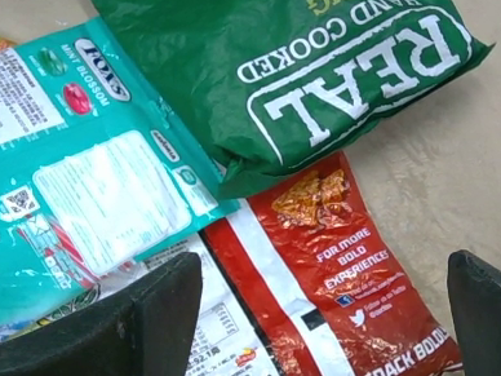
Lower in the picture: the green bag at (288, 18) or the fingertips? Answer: The fingertips.
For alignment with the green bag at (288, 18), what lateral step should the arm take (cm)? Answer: Left 2 cm.
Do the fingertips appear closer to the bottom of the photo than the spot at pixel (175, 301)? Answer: No.
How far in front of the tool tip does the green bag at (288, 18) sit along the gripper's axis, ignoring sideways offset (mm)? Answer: 179 mm.
